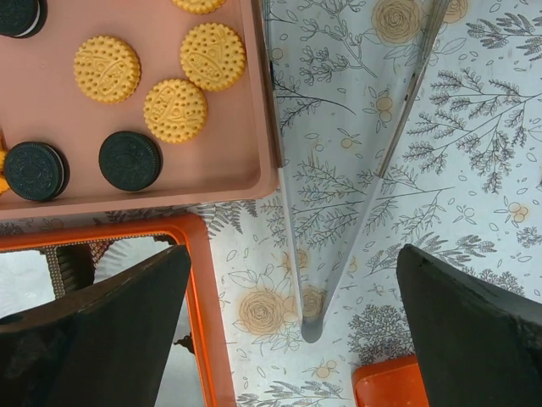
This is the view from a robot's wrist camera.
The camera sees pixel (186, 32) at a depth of 27.9 cm.
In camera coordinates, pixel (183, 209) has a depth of 31.8 cm.
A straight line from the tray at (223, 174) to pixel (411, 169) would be 15.2 cm long.
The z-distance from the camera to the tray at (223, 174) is 29.1 cm.
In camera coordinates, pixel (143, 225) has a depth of 27.6 cm.
